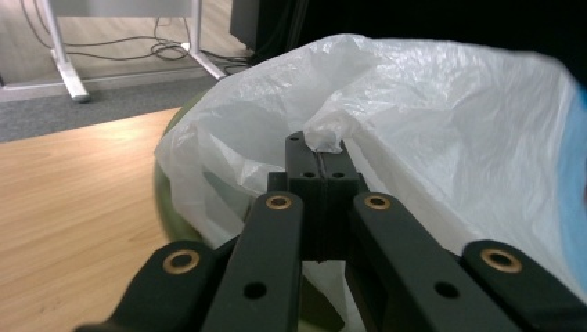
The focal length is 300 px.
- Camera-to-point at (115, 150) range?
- Approx. 405mm.
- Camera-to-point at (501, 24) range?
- Approx. 956mm.
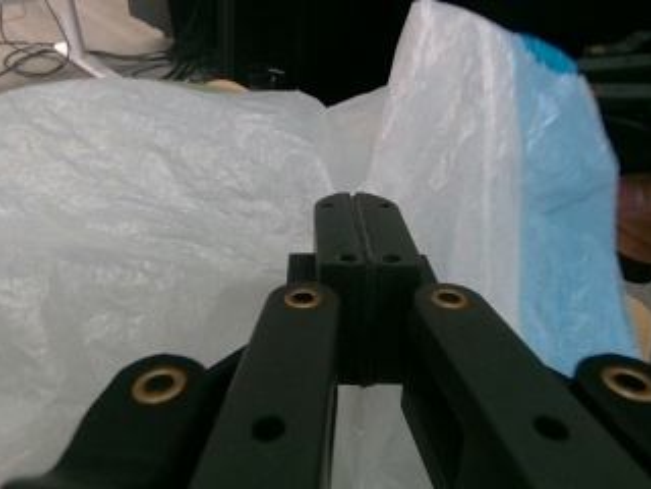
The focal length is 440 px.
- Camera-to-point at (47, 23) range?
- Approx. 1924mm.
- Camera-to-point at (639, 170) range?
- Approx. 171mm.
